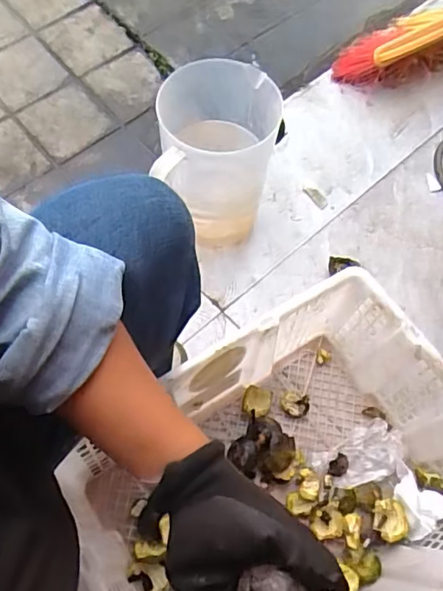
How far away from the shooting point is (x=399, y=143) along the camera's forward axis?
1.016 metres

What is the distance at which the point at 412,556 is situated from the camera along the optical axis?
674 millimetres

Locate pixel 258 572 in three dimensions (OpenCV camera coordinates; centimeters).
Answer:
(2.4, 18.3, 36.0)

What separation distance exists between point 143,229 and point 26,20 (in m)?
0.979

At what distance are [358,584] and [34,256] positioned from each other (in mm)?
593

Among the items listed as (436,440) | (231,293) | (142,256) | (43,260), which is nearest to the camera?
(43,260)

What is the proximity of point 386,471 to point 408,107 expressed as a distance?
2.290 ft

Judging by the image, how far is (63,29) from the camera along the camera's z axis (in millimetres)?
1145

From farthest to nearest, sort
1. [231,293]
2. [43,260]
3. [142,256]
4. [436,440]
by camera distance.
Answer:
[231,293], [436,440], [142,256], [43,260]

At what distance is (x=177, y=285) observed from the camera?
42.9 cm

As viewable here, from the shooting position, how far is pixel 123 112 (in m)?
1.075

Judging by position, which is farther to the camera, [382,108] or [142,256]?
[382,108]

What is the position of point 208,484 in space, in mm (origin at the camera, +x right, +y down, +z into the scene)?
(-9, 127, 364)

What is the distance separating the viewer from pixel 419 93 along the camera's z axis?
3.559 ft

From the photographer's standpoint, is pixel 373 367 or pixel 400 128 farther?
pixel 400 128

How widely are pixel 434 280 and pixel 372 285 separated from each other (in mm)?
246

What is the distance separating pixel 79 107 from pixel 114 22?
0.253 metres

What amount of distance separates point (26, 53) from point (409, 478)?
105.5cm

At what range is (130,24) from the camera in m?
1.172

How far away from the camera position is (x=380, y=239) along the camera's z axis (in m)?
0.936

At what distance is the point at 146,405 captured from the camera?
36.6 cm

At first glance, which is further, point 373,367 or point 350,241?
point 350,241

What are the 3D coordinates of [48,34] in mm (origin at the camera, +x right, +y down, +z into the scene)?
(-363, -549, 1135)
